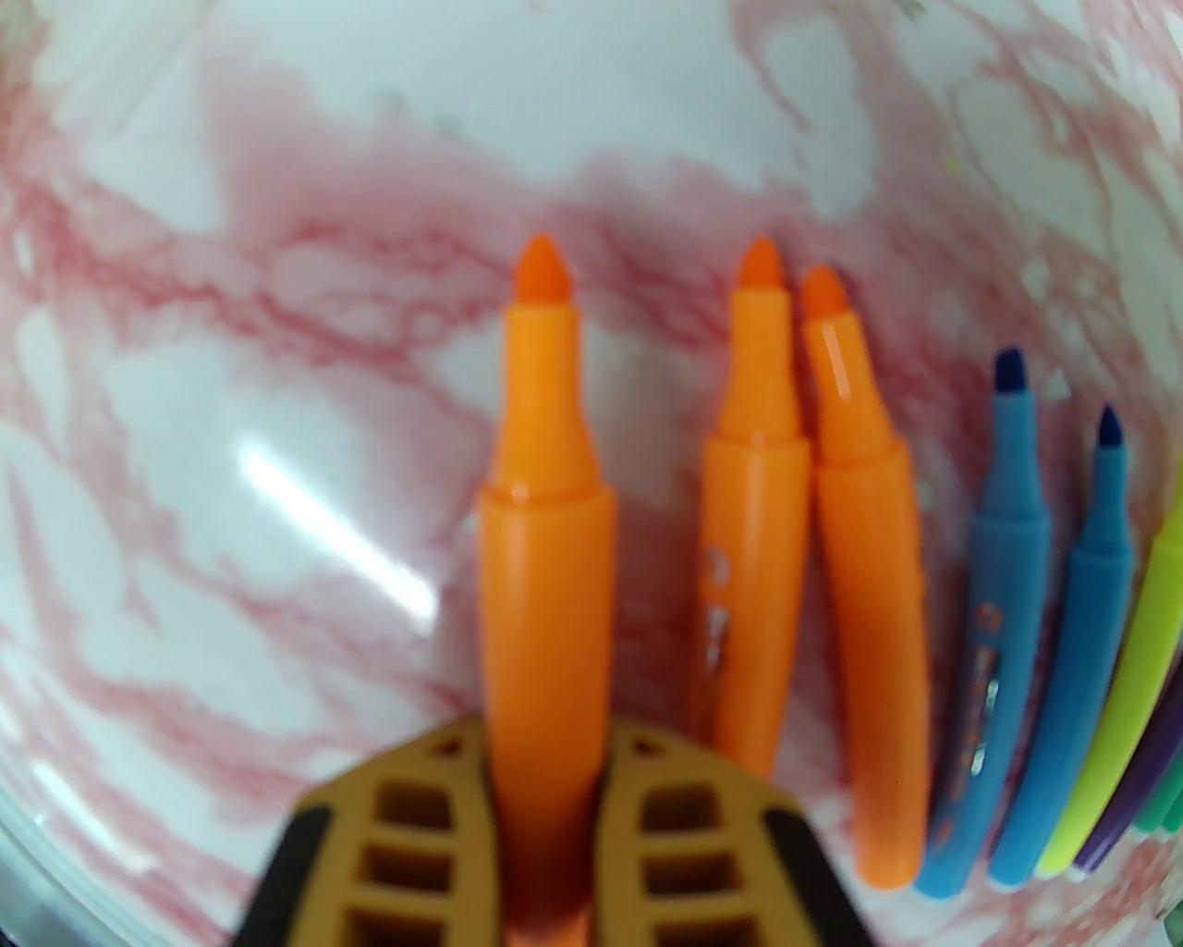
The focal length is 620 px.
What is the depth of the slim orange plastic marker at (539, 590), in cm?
6.6
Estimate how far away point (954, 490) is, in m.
0.085
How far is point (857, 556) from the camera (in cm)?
7.6
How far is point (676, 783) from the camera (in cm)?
6.9
